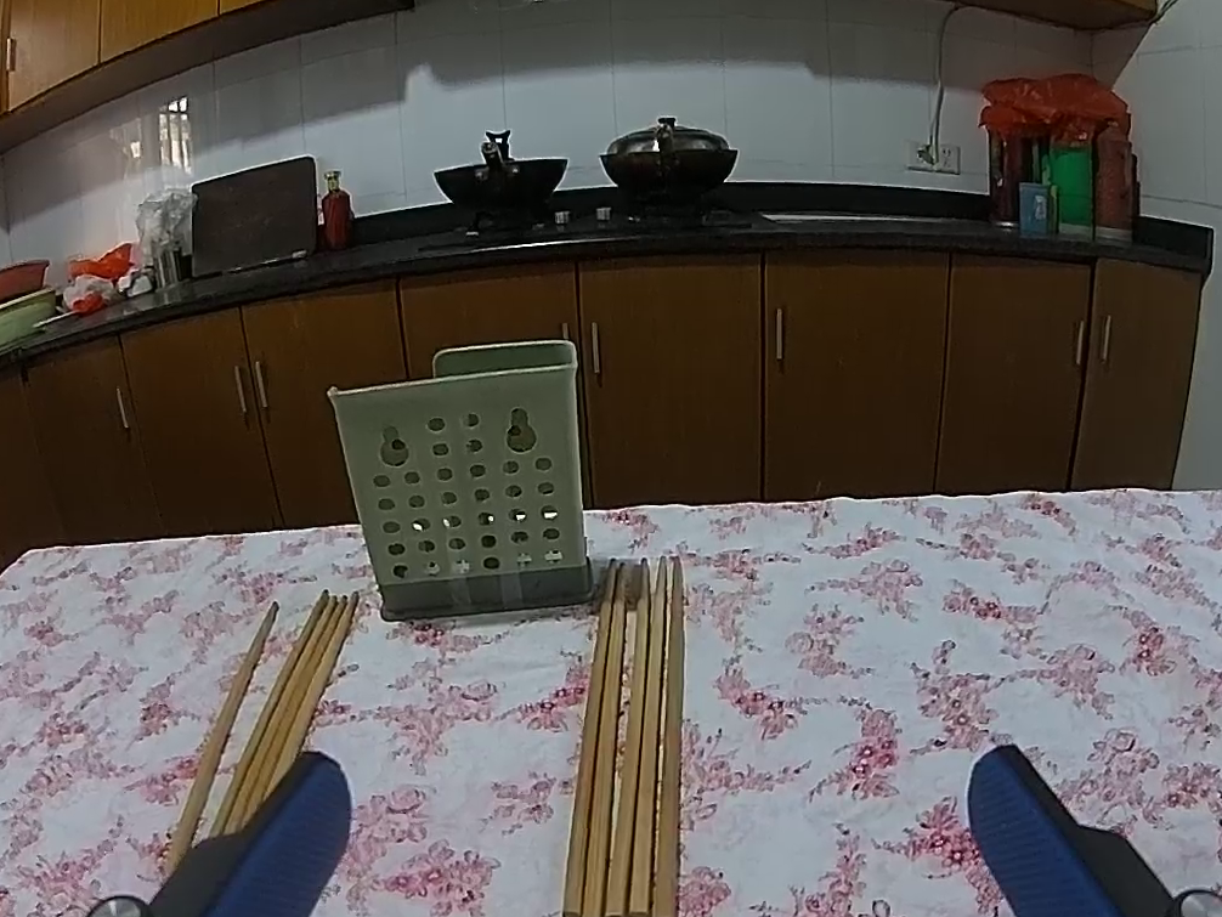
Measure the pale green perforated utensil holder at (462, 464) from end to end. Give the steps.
Physical size ≈ 15.4 cm
Endpoints: (450, 348), (475, 610)
Size in pixels = √((475 − 450)² + (610 − 348)²) = 263 px
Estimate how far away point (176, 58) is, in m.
1.399
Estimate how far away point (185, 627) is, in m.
0.412
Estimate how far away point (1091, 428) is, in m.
1.593
